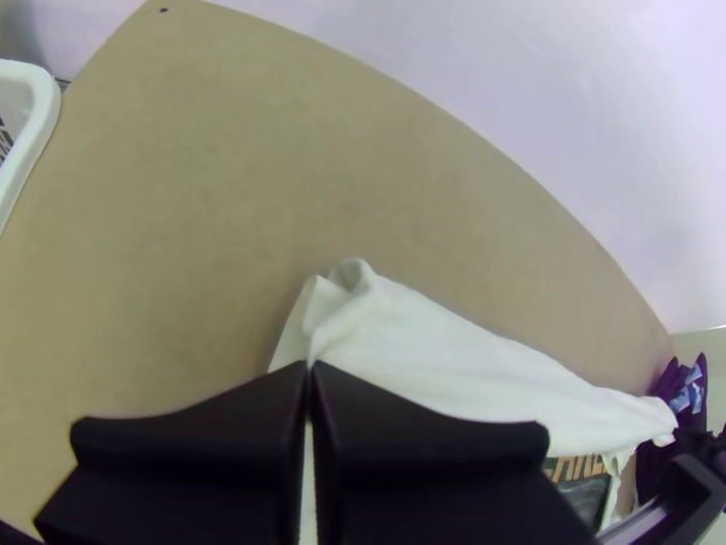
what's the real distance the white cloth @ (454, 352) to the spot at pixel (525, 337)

That's roughly 3.8 inches.

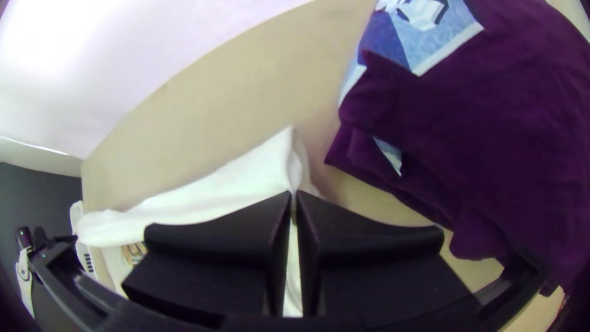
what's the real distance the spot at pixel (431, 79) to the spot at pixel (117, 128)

That's roughly 21.6 inches.

